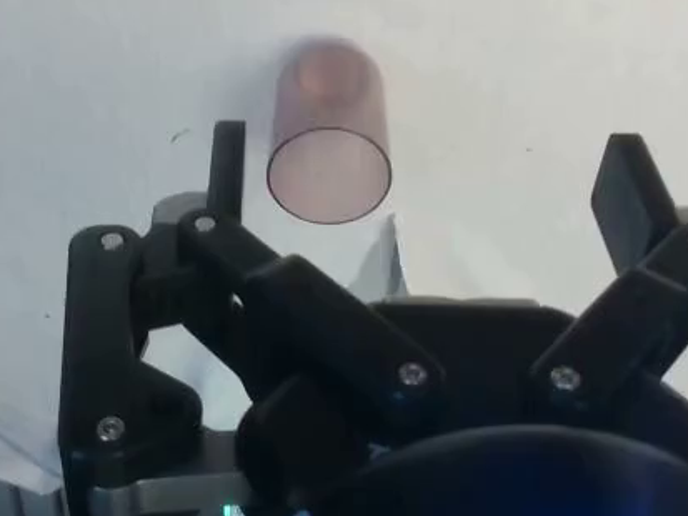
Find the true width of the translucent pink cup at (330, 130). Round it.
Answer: 7 centimeters
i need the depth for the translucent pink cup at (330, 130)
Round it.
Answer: 53 centimeters
